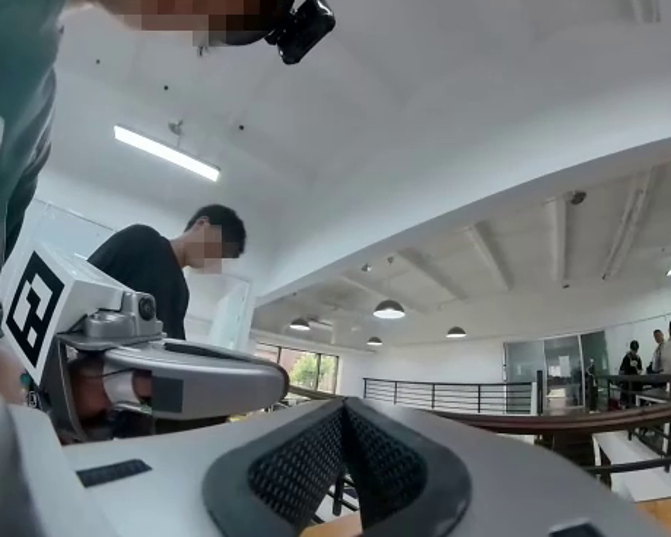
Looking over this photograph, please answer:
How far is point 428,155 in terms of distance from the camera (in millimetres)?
1556

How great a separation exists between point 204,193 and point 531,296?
24.100 ft

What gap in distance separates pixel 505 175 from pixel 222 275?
3.483 metres

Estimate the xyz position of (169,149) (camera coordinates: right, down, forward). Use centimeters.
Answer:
(-158.5, -116.7, 173.8)

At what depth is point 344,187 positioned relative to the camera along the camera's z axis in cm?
236.9

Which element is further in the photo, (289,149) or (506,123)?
(289,149)

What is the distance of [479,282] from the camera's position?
4.819m

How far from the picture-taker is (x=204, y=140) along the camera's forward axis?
8.329 feet

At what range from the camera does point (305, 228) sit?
2798 millimetres

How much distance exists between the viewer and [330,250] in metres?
2.132

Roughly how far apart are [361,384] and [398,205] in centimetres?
630.3

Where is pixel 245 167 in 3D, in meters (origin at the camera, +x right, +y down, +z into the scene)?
(-1.275, -1.455, 2.929)

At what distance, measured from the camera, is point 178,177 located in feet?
9.487

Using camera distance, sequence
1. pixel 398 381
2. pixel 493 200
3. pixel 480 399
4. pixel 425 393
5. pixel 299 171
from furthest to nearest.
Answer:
pixel 398 381 → pixel 425 393 → pixel 480 399 → pixel 299 171 → pixel 493 200

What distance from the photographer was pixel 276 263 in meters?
3.188

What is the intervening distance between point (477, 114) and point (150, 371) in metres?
2.052

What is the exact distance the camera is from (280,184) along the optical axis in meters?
3.181

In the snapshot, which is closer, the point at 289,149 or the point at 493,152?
the point at 493,152

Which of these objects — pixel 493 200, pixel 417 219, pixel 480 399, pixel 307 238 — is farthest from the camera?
pixel 480 399

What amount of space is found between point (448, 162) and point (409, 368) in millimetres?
5979

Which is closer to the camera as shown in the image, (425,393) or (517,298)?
(517,298)

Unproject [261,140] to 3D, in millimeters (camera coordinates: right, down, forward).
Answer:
(-953, -1658, 2617)

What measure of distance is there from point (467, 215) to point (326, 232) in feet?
4.686
